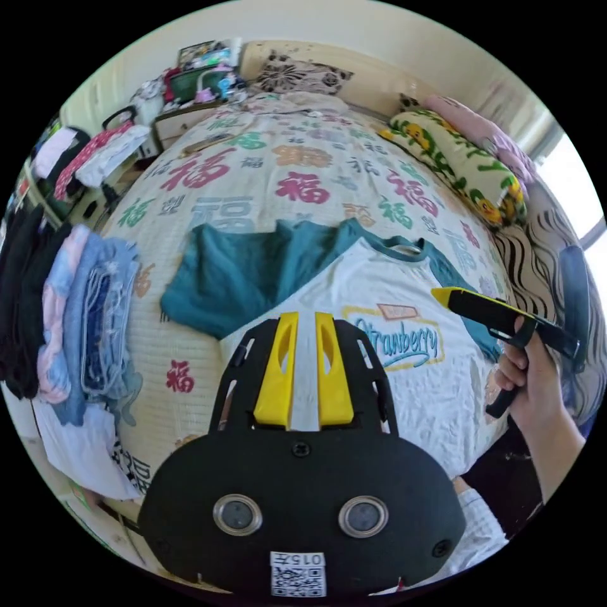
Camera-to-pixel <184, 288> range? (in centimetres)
22.7cm.
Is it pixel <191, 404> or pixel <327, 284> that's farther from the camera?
Pixel <327, 284>.
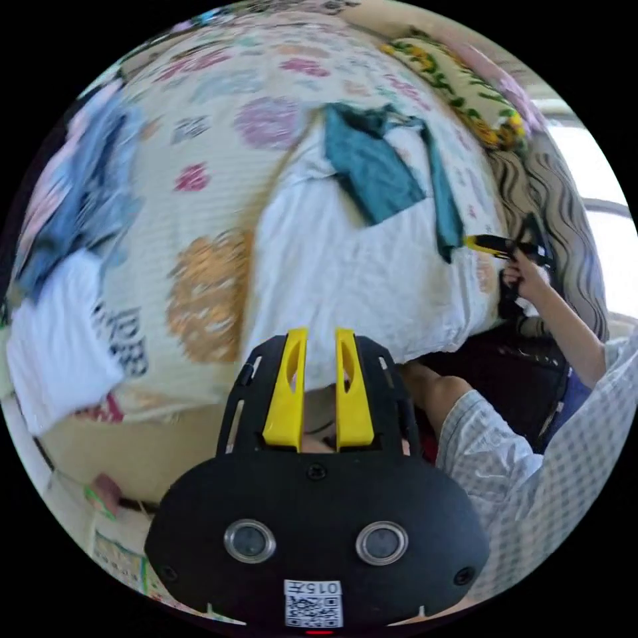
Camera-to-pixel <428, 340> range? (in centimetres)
27.4cm.
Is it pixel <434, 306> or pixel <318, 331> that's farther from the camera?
Pixel <434, 306>.
